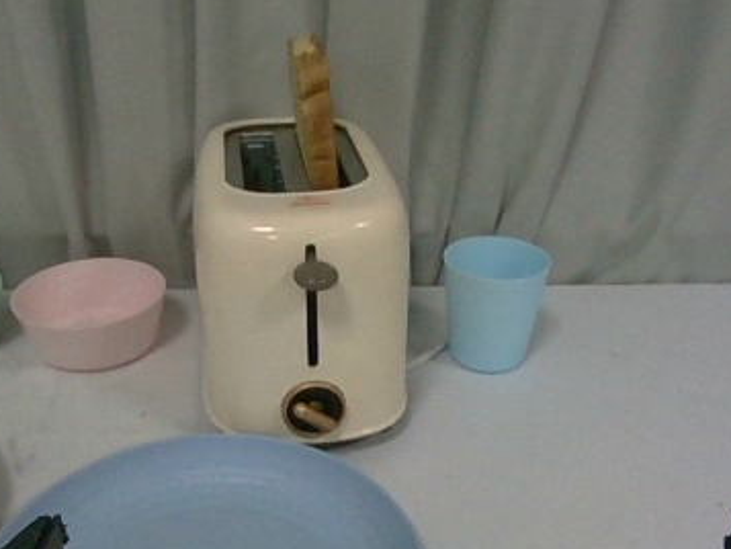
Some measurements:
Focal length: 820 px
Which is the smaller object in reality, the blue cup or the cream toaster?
the blue cup
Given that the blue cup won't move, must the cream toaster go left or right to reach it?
right
